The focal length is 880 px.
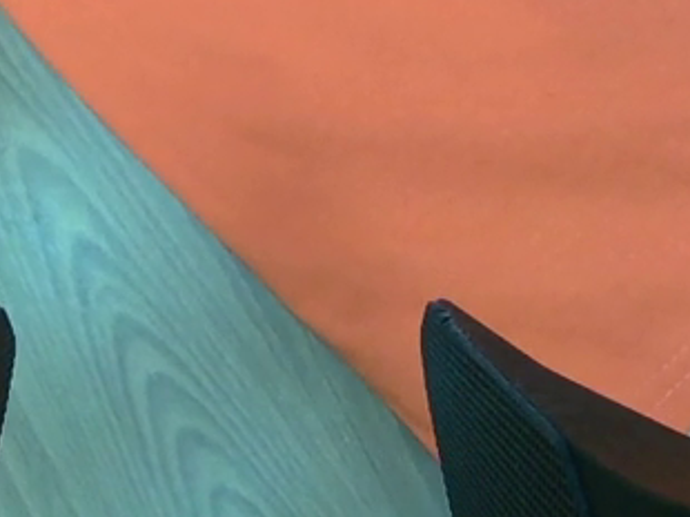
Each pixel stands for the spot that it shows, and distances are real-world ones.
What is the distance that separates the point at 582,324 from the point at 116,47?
17.0 centimetres

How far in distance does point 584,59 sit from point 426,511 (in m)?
0.144

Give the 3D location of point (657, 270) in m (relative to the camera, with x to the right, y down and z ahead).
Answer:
(0.090, 0.003, 0.266)

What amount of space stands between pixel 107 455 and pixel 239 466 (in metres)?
0.042

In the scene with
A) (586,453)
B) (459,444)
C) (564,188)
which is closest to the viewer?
(586,453)

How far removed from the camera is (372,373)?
0.885ft

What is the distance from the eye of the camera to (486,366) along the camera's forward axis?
0.382 feet

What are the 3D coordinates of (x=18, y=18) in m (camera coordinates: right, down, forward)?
(-0.111, -0.081, 0.283)

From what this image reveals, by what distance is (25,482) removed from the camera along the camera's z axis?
27.5 cm

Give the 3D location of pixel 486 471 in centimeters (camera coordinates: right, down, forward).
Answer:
(1.8, 2.7, 11.7)

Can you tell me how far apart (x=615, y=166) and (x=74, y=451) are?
0.619ft

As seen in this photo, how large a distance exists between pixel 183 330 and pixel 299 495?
0.202 ft

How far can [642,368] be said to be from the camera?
265mm

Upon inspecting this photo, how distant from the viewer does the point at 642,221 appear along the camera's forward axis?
0.267m

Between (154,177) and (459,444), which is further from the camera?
(154,177)

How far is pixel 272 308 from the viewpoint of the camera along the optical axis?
27.4cm

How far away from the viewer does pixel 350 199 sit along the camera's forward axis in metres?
0.273

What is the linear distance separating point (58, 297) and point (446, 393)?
177mm

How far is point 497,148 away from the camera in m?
0.271

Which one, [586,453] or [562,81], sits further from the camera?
[562,81]

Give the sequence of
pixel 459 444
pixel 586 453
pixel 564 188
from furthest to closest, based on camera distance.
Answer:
pixel 564 188, pixel 459 444, pixel 586 453

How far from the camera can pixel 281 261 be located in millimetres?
273

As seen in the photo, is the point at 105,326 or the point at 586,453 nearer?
the point at 586,453
